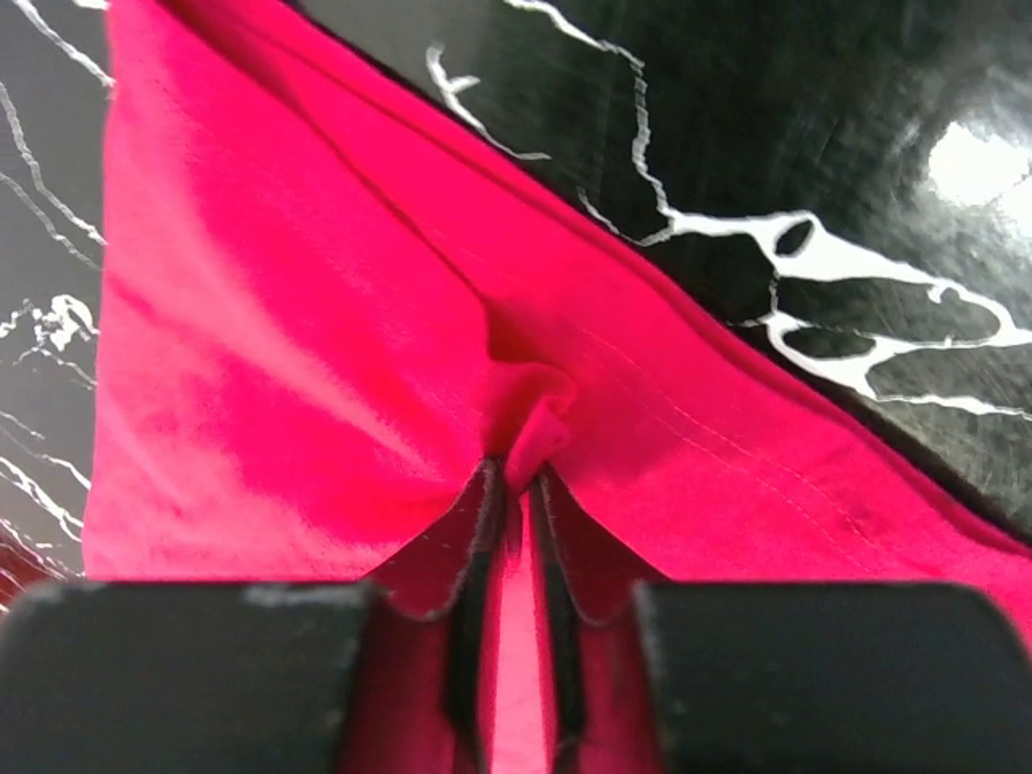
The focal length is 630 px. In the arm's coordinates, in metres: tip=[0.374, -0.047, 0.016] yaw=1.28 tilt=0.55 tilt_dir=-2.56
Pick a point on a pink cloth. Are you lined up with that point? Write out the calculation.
Pink cloth: at (352, 310)
Going straight down, the gripper lands at: (514, 476)
Gap right in the image ≈ -0.039 m
Gap up in the image ≈ 0.036 m
Image right, in the arm's axes = (cos(yaw), sin(yaw)) = (cos(1.28), sin(1.28)) = (0.287, 0.958)
Image up, in the arm's axes = (-sin(yaw), cos(yaw)) = (-0.958, 0.287)
Move = gap right · image right + gap up · image up = -0.039 · (0.287, 0.958) + 0.036 · (-0.958, 0.287) = (-0.046, -0.027) m
Target = tip + move = (0.374, -0.047) + (-0.046, -0.027) = (0.328, -0.074) m
Distance to move = √((-0.046)² + (-0.027)²) = 0.053 m
Lined up (within 0.02 m)? 0.053 ≥ 0.02, so no
